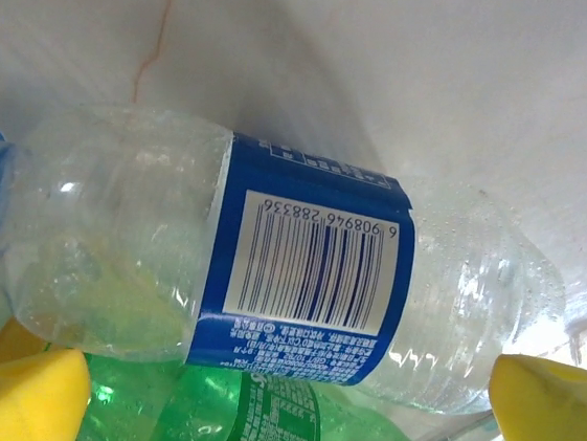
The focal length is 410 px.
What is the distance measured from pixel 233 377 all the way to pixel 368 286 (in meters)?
0.053

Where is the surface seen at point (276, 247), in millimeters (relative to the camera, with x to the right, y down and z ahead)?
(-3, 5, 82)

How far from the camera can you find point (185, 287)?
0.265ft

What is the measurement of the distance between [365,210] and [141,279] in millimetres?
49

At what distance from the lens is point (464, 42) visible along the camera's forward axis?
120 mm

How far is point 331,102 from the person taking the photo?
122 mm

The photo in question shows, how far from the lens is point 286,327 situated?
0.085 meters

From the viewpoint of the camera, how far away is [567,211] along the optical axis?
0.499ft

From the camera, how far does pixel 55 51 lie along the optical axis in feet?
0.349

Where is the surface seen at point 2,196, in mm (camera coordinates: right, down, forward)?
(-59, -5, 82)

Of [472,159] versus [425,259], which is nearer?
[425,259]

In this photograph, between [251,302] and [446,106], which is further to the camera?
[446,106]

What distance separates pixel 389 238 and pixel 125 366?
7.5 centimetres

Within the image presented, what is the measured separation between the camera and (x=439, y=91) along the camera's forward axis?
4.94 inches

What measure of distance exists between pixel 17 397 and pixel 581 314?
0.203m

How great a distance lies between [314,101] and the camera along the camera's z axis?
12.1 centimetres

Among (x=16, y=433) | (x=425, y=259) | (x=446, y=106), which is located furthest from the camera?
(x=446, y=106)

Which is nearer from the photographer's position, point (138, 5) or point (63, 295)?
point (63, 295)

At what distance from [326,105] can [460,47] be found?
4.2 cm

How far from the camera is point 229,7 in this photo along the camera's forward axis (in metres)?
0.108

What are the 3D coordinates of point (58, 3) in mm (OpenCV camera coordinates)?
(-59, -54, 102)

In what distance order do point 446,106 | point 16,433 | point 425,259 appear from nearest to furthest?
point 16,433
point 425,259
point 446,106

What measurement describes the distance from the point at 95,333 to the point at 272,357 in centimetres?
3.7
